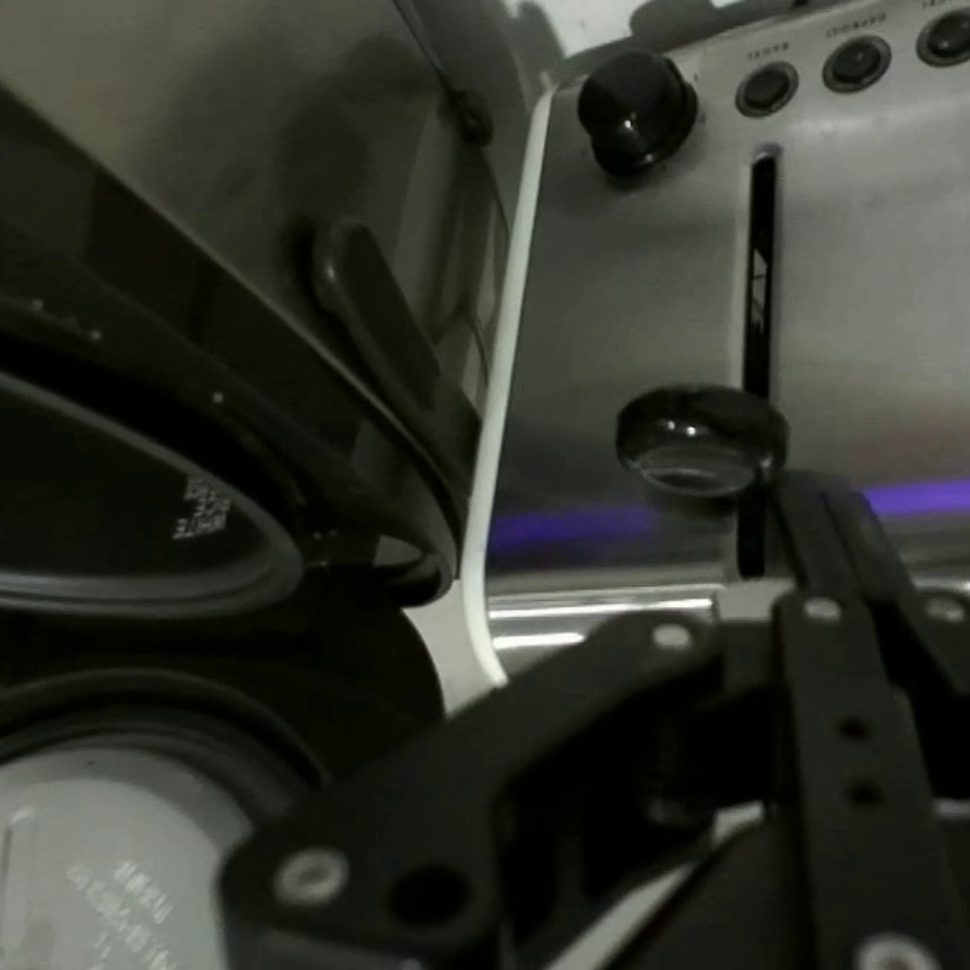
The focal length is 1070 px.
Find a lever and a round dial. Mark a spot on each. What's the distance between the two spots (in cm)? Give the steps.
Lever: pixel (702, 439), depth ≈ 19.6 cm
Round dial: pixel (637, 110), depth ≈ 26.4 cm
Offset in the image plane ≈ 8.2 cm
Depth offset = 26.4 - 19.6 = 6.8 cm
Straight-line distance = sqrt(offset in the image plane^2 + depth offset^2) = sqrt(8.2^2 + 6.8^2) = 10.7 cm
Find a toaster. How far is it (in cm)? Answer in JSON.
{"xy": [934, 281], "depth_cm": 22.1}
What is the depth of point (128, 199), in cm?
17.1
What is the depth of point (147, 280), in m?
0.177
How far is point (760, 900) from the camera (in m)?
0.085
